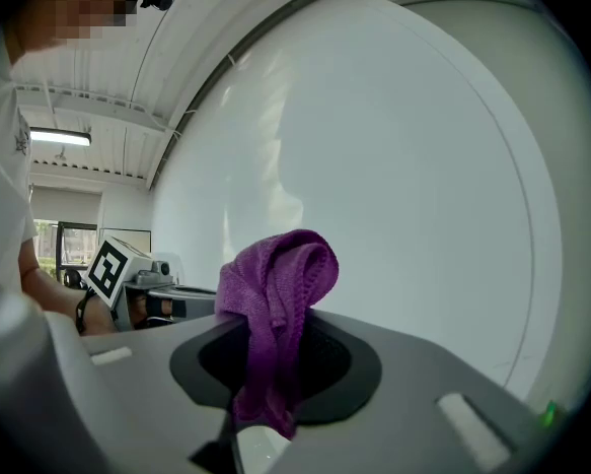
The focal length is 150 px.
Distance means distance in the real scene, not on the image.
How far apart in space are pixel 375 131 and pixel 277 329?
1.282ft

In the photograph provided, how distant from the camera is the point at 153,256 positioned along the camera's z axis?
0.845m

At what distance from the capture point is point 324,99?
0.343 metres

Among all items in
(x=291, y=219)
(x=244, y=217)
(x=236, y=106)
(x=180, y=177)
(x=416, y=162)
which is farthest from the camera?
(x=180, y=177)

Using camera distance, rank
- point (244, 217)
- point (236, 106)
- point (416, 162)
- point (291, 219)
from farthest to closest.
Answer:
point (236, 106), point (244, 217), point (291, 219), point (416, 162)

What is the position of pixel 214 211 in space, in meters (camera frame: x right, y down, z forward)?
(-0.382, -0.119, 0.659)

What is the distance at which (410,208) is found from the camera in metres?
0.247

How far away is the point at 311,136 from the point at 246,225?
34.7cm

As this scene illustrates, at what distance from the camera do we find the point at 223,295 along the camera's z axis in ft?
0.303

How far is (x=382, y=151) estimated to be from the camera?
271 millimetres

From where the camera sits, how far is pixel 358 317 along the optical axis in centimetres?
29.3

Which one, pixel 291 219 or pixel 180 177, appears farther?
pixel 180 177

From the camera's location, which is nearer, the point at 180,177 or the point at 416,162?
the point at 416,162

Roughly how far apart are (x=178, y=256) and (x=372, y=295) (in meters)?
1.250

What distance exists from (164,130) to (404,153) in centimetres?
227.8

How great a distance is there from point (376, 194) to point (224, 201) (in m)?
0.574

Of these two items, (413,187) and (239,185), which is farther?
(239,185)

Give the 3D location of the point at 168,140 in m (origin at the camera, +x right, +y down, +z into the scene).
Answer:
(-1.590, -1.222, 1.368)

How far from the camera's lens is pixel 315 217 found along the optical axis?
360mm

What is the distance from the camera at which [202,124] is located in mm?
924

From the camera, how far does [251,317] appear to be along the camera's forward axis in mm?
83

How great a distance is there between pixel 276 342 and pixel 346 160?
0.356m

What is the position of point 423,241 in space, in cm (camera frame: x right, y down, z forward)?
(22.9, 0.9, 23.3)
